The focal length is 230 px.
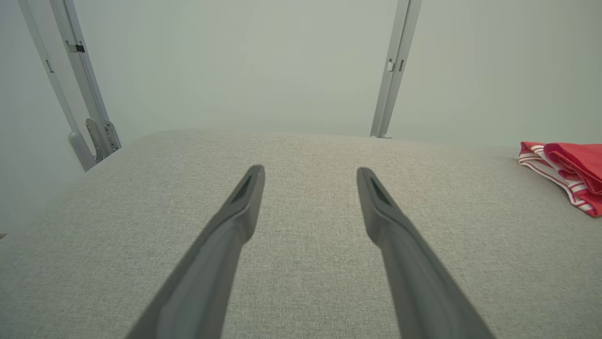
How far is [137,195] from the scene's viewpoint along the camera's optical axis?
0.295 m

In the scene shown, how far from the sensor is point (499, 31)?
2.166 ft

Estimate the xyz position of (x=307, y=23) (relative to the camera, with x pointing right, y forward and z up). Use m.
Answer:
(0.018, 0.650, 0.395)

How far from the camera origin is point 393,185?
0.335 metres

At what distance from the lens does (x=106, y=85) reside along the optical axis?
0.734 meters

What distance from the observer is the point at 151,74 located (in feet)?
2.359

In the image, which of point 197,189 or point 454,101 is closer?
point 197,189

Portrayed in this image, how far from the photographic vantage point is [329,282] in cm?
21.3

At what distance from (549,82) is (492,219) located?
822 millimetres

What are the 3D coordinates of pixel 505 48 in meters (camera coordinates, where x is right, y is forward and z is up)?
(0.635, 0.684, 0.352)

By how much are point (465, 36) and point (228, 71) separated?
72.7 cm

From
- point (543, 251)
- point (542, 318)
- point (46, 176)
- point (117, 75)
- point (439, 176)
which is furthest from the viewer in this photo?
point (117, 75)

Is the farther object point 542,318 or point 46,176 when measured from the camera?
point 46,176

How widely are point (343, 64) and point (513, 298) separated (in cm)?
66.4

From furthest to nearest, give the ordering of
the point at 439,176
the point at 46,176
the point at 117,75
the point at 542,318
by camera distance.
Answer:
the point at 117,75
the point at 46,176
the point at 439,176
the point at 542,318

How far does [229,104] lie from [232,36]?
0.207m

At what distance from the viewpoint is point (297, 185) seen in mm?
324

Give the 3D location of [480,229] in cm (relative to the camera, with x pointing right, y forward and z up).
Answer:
(21.7, 27.2, -8.2)

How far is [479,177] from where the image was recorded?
372 mm

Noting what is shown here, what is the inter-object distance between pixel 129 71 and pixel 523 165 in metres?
1.063

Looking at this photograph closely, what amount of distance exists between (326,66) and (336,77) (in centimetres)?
4.7

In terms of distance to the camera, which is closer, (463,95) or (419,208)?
(419,208)

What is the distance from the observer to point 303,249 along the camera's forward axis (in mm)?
239
